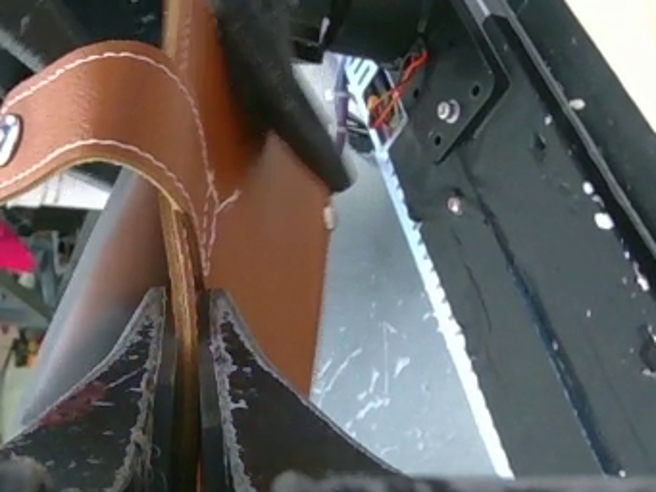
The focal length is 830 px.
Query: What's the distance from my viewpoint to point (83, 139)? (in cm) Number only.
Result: 12.5
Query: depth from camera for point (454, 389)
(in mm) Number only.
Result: 476
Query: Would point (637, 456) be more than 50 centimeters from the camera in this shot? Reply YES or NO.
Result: NO
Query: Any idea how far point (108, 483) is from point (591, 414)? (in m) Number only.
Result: 0.360
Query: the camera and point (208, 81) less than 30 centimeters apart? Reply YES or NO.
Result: YES
